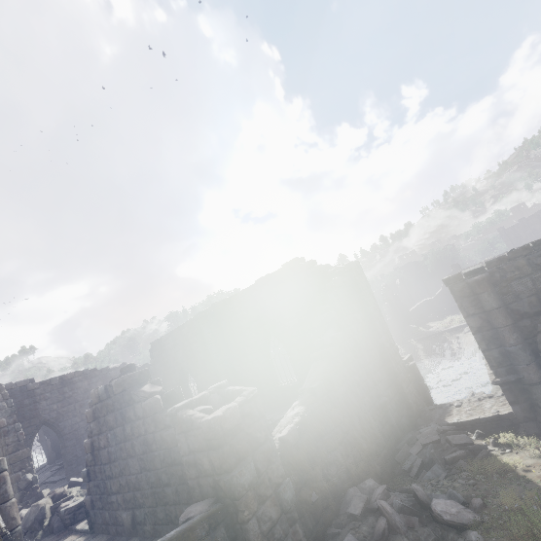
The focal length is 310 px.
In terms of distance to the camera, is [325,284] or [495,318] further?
[325,284]

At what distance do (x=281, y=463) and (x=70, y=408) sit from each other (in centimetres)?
2062

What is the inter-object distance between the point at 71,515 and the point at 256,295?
457 inches

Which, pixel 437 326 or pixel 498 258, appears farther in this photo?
pixel 437 326

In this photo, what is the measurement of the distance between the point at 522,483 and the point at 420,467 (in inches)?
108

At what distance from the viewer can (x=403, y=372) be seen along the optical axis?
13715 mm

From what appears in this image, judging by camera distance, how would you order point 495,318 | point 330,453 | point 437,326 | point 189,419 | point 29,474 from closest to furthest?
point 189,419
point 330,453
point 495,318
point 29,474
point 437,326

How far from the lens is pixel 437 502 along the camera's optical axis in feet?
22.2

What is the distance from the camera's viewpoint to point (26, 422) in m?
19.4

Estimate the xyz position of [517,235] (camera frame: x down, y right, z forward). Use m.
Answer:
(-8.29, 61.58, 75.21)

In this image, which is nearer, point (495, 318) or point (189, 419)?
point (189, 419)

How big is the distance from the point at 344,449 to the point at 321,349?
133 inches

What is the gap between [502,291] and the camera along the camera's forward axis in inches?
399

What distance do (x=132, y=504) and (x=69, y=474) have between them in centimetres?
1606

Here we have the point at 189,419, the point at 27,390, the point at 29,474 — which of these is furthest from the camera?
the point at 27,390

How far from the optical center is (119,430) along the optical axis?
337 inches

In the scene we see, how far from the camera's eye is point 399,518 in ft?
21.9

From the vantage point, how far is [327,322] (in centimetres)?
1184

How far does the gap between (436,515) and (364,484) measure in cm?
203

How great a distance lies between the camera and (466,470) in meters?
8.41

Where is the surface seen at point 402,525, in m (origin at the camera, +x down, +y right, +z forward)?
(5.47, 2.82, 6.50)

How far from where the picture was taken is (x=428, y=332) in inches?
1563

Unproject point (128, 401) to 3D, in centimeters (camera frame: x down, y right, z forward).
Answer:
(344, -367, 825)
